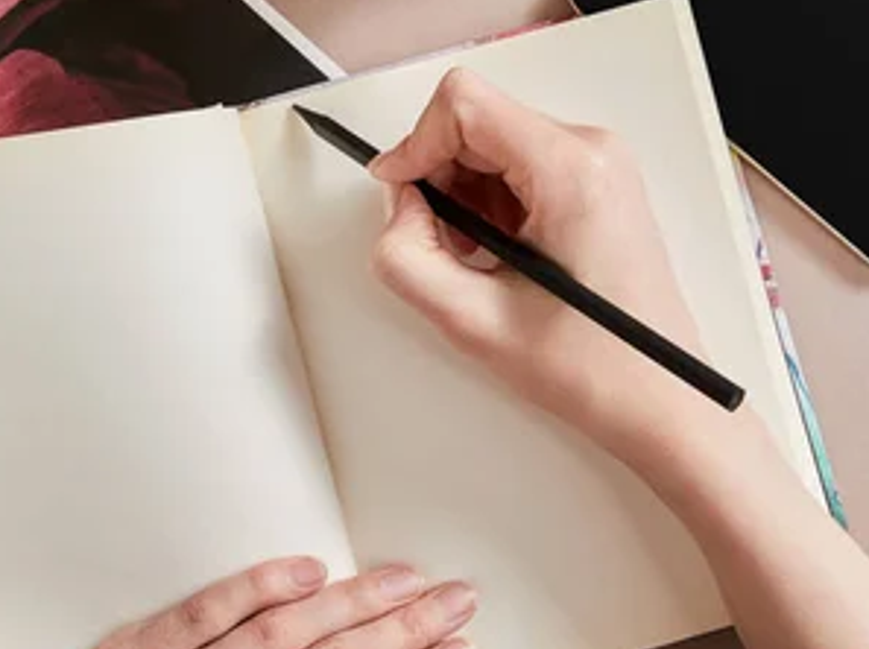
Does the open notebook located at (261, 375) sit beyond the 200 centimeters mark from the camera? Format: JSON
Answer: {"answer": false}
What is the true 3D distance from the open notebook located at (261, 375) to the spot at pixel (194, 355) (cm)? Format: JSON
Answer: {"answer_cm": 2.3}
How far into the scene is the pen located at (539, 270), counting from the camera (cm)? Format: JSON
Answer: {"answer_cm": 69.0}
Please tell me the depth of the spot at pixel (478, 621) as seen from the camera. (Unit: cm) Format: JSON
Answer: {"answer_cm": 72.6}
